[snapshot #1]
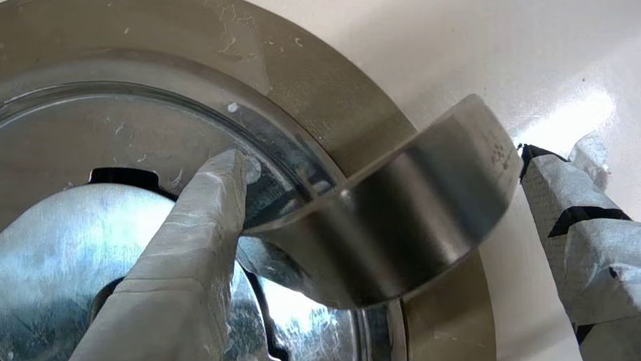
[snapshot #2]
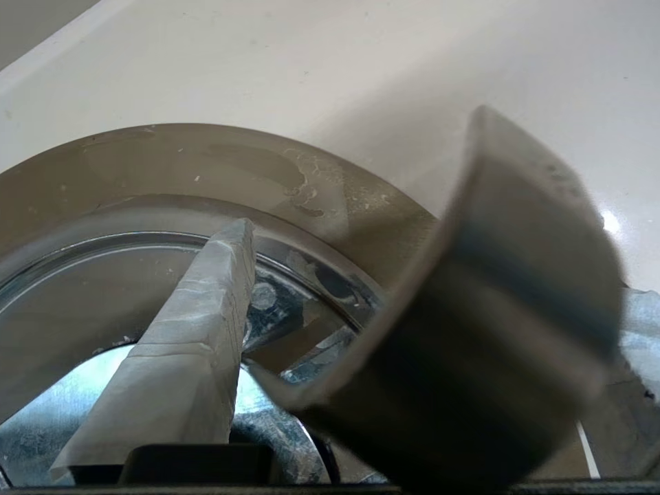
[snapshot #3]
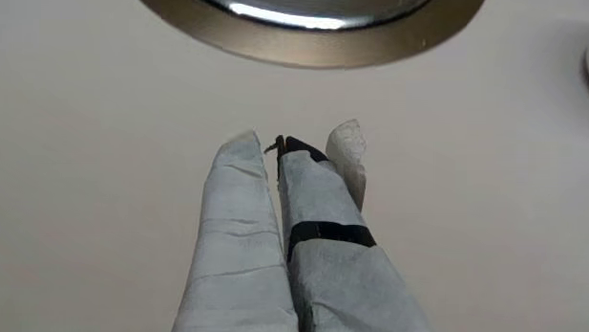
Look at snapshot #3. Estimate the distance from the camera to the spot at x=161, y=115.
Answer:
14.3 inches
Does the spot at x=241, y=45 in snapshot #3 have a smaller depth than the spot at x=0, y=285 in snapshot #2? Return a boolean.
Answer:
false
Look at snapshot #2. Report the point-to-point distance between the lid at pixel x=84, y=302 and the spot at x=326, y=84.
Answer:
5.7 inches
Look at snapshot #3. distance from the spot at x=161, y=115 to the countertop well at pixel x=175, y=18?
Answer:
3.5 inches
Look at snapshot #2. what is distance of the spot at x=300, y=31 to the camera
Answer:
6.1 inches
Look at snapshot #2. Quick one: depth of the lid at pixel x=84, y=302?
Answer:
8.0 inches
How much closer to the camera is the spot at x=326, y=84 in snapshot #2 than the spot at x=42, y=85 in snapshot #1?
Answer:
1.5 inches
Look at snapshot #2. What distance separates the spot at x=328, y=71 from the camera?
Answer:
6.2 inches
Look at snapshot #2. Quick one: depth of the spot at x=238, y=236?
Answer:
5.7 inches
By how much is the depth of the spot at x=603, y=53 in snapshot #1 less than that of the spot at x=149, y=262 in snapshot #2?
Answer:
1.6 inches
